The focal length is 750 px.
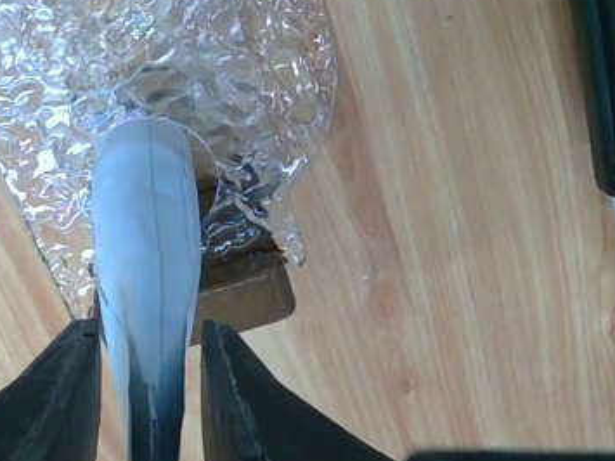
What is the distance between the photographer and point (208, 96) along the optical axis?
20.2 centimetres

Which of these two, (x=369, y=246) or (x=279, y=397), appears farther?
(x=369, y=246)

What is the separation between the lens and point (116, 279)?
14.8 cm

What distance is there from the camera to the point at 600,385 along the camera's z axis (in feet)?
1.224

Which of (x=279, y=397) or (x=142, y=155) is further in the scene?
(x=142, y=155)

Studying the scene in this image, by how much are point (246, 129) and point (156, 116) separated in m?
0.026

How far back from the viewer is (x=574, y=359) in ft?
1.191

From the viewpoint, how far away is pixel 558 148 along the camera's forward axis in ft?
1.020

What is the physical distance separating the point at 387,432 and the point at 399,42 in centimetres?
18.5

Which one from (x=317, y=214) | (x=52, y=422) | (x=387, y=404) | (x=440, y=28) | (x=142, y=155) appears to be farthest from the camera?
(x=387, y=404)

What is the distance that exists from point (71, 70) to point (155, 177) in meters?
0.044

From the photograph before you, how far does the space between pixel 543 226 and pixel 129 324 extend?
227 millimetres

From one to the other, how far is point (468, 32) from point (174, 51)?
0.421 feet

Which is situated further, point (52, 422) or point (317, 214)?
point (317, 214)

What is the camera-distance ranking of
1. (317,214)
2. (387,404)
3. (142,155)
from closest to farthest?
1. (142,155)
2. (317,214)
3. (387,404)

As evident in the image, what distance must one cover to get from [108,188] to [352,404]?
8.47 inches

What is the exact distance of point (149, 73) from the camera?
19.5cm

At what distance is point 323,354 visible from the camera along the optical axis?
338 mm

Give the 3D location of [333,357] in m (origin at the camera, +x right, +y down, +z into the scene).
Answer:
(0.010, 0.057, 0.340)

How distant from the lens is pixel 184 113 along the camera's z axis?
202 mm

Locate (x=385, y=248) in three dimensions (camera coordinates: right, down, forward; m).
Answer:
(0.030, 0.008, 0.318)

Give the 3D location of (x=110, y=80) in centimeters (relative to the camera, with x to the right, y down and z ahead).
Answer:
(-5.3, -4.0, 19.4)

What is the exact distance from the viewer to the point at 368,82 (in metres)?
0.284
